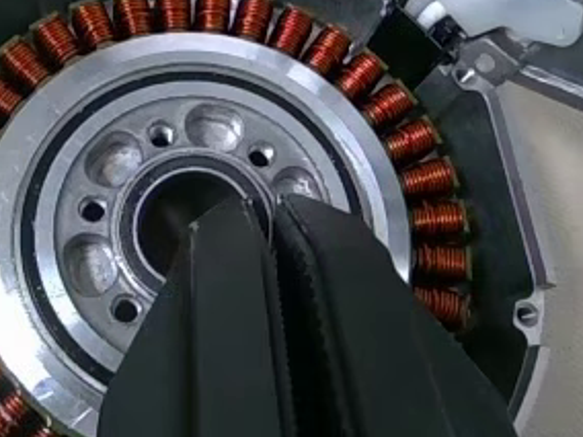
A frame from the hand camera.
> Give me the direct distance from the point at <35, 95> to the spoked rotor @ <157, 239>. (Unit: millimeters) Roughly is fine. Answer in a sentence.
In the real scene, the point at <35, 95> and the spoked rotor @ <157, 239> are separated by 26 millimetres, point to point.
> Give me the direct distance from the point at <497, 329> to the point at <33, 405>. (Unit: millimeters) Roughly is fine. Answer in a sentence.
In the real scene, the point at <497, 329> and the point at <33, 405> are separated by 60 millimetres, point to point.
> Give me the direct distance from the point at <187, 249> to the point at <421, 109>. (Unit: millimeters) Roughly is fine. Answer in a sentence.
In the real scene, the point at <187, 249> and the point at <421, 109> are separated by 53 millimetres, point to point.
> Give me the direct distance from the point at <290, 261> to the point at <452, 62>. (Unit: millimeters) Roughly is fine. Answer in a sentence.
In the real scene, the point at <290, 261> and the point at <452, 62> are separated by 48 millimetres, point to point.
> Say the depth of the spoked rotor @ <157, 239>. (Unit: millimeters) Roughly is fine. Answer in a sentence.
From where the picture was taken, the spoked rotor @ <157, 239> is about 107 millimetres away.
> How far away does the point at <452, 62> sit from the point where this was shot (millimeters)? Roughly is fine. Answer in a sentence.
Measured from the camera, the point at <452, 62> is 117 millimetres away.
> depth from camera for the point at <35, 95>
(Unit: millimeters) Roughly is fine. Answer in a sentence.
Looking through the camera, the point at <35, 95> is about 108 millimetres away.
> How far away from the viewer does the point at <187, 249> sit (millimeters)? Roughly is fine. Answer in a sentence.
Along the camera's viewing axis, the point at <187, 249> is 82 millimetres out.
